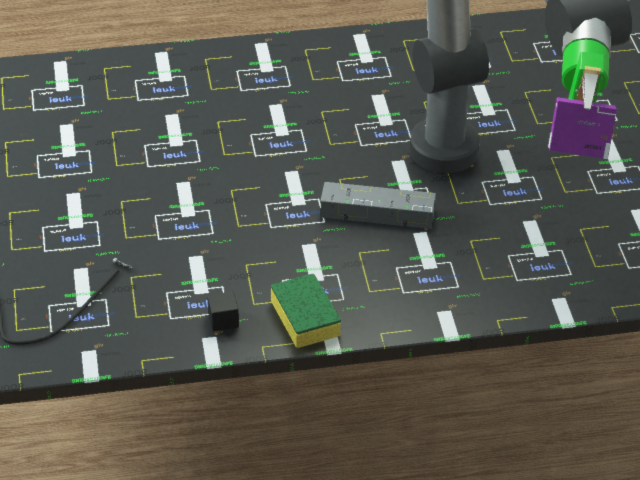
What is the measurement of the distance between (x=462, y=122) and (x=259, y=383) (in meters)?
0.79

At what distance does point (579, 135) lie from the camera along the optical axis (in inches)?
96.29

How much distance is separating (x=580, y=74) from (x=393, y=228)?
51.7cm

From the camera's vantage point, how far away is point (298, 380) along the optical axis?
346.2 cm

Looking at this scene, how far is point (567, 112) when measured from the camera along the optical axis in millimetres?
2438

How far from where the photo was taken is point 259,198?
2910 mm

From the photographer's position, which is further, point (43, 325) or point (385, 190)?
point (385, 190)

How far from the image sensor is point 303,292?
270.0 cm

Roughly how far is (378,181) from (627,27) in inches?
21.67

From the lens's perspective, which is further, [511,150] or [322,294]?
[511,150]

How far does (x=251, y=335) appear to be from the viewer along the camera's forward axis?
8.801ft

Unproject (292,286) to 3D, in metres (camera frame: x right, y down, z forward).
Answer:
(-0.041, 0.070, 2.710)

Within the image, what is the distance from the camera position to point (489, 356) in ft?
11.53

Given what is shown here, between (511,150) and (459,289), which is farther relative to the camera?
(511,150)

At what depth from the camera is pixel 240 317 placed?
2.71 meters

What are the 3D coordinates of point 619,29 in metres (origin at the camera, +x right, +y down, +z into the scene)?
(0.427, -0.300, 2.564)

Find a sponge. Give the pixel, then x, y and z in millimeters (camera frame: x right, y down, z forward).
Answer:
[305,310], at (-22, 105, 2672)

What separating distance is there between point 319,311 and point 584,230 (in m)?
0.48
